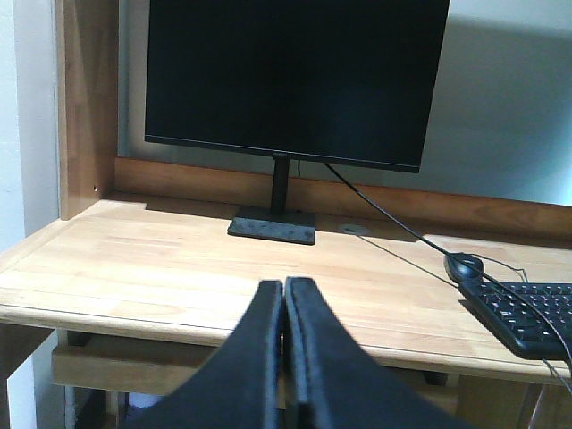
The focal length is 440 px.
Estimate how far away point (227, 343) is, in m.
0.082
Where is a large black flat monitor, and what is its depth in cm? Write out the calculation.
Location: (295, 75)
Opposite edges: (145, 122), (427, 122)
Size in pixels = 427 - 145 = 282 px
Actual size ≈ 56.0 cm
Depth = focal length × actual size / size in pixels = 440 × 56.0 / 282 = 87.4 cm
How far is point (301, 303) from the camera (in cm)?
9.8
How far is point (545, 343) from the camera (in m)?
0.561
